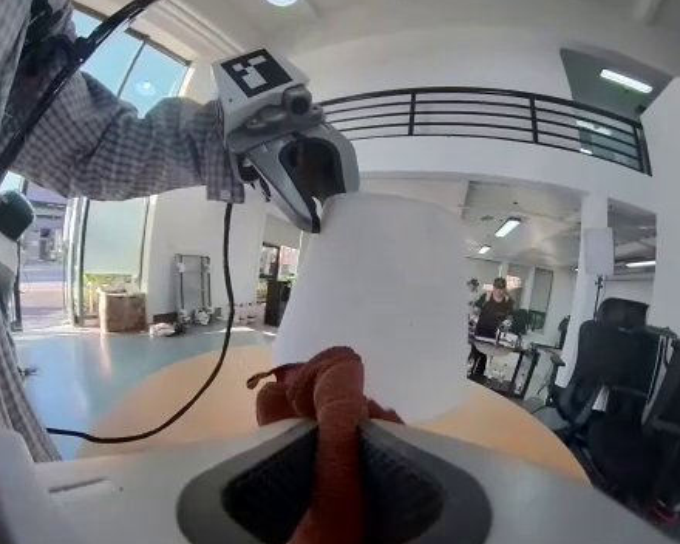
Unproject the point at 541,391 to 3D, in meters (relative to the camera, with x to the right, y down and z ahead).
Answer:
(2.816, 1.553, 2.328)

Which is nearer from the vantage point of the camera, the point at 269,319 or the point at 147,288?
the point at 147,288

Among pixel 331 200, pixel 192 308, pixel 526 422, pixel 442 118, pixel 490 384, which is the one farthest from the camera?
pixel 192 308

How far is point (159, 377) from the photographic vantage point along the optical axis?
43.7 cm

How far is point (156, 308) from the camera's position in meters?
2.83

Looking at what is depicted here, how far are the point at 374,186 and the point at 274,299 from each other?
2880 millimetres

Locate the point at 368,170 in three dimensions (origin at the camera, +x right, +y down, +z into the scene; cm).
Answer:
(33.0, -119.7, 268.0)

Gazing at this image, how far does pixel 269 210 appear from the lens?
4.80 meters

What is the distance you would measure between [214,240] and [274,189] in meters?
4.08

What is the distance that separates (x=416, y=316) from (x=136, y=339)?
10.555 feet

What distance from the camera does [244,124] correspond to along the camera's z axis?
0.622ft

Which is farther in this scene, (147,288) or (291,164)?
(147,288)

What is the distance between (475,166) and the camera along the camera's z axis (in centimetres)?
217.6

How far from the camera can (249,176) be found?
9.10 inches

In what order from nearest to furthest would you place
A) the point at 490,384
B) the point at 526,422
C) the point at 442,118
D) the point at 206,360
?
1. the point at 526,422
2. the point at 206,360
3. the point at 490,384
4. the point at 442,118

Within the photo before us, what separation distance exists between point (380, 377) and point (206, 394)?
455 mm

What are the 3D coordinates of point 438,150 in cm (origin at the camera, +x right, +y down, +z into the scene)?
(105.0, -134.7, 234.4)

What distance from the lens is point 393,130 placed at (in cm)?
275.6

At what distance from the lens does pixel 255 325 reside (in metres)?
4.25

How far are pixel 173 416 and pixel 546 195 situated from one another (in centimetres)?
365.7

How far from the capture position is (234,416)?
14.49 inches

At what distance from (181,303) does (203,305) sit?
0.39m

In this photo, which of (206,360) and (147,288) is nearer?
(206,360)
